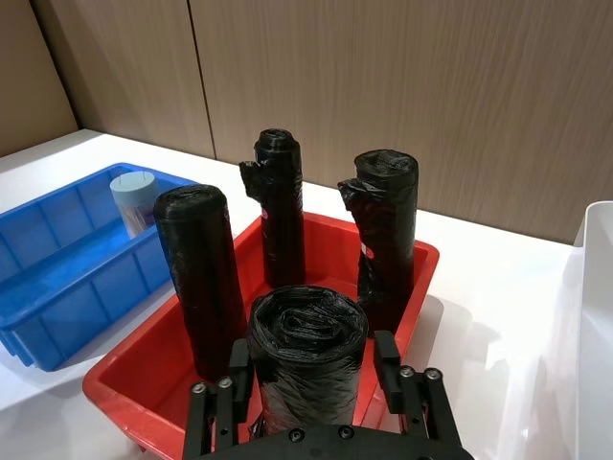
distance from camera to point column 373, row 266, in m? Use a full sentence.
Point column 373, row 266 has a depth from the camera of 0.305 m.
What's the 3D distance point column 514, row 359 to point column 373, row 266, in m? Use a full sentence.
The vector from point column 514, row 359 to point column 373, row 266 has a length of 0.150 m.
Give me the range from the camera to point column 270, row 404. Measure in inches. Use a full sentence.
Point column 270, row 404 is at a depth of 6.2 in.
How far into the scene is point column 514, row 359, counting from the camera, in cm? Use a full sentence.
The range from the camera to point column 514, row 359 is 32.0 cm.
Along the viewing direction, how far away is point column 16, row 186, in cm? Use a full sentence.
The estimated depth of point column 16, row 186 from the camera is 61.1 cm.
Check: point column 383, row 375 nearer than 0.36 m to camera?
Yes
